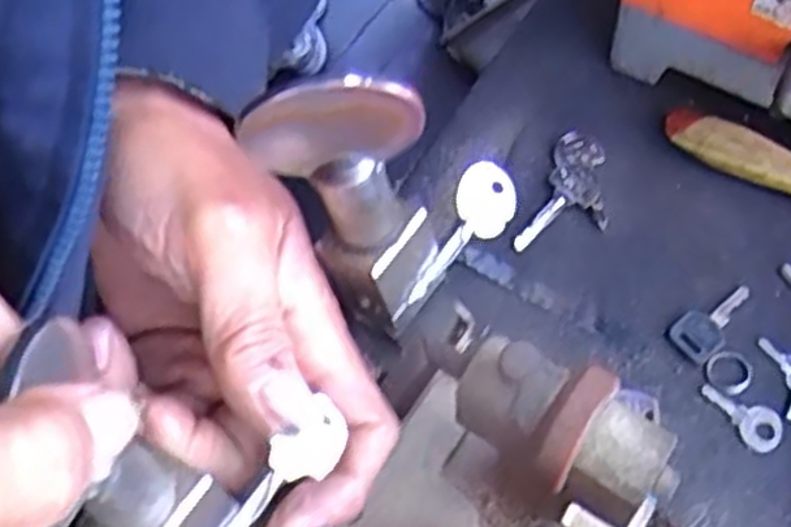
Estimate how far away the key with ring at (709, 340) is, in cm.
42.9
